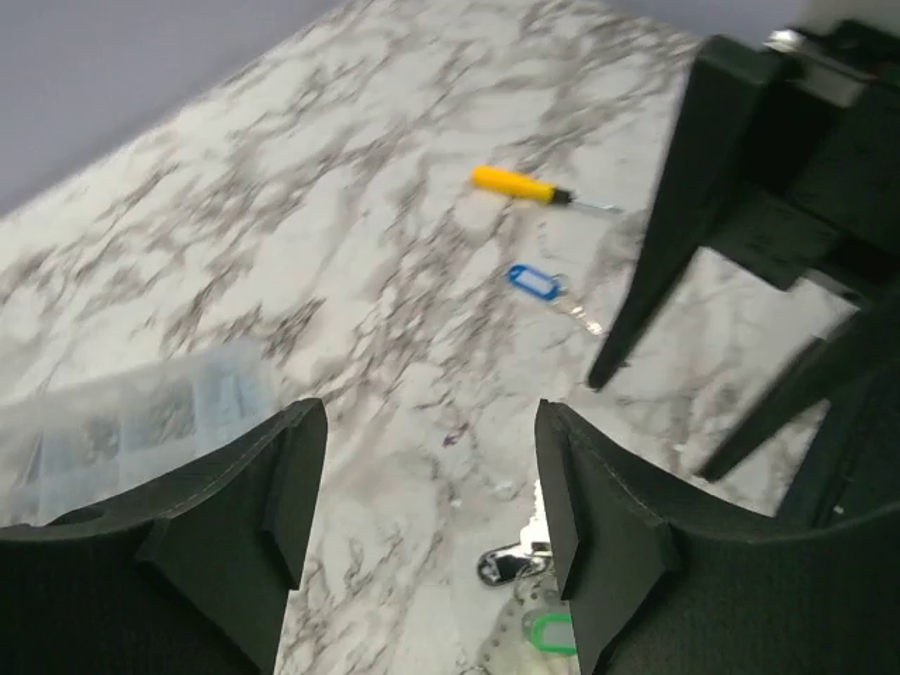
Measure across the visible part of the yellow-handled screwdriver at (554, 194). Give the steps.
Physical size ≈ 14.3 cm
Endpoints: (473, 173), (619, 212)
Size in pixels = √((619 - 473)² + (212 - 173)²) = 151 px
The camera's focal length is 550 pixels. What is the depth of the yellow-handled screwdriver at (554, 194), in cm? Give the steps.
Depth = focal length · physical size / size in pixels = 550 · 14.3 / 151 = 52.1 cm
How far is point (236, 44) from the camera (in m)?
0.651
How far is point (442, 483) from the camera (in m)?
0.392
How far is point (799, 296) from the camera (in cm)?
46.2
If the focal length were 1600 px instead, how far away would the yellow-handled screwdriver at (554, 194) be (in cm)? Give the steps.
Depth = focal length · physical size / size in pixels = 1600 · 14.3 / 151 = 151.5 cm
